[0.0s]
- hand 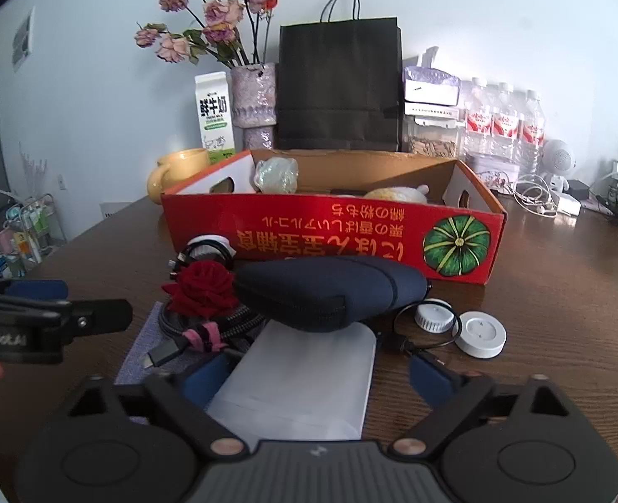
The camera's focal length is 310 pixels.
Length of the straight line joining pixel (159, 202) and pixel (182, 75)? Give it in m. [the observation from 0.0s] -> 0.561 m
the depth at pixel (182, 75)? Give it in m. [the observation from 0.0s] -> 0.769 m
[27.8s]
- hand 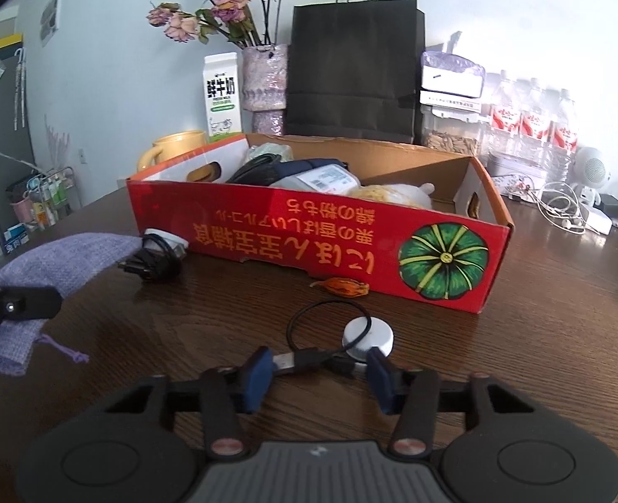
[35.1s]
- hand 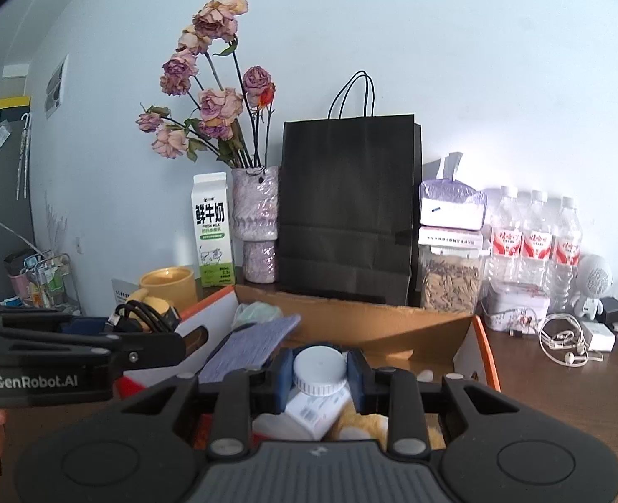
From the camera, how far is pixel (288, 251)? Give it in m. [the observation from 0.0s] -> 0.289 m
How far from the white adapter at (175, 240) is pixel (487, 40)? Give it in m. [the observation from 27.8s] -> 0.636 m
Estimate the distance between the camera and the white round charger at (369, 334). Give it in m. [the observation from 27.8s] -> 0.172 m
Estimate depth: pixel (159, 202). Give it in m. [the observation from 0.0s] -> 0.463 m
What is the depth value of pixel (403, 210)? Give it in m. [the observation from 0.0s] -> 0.239 m
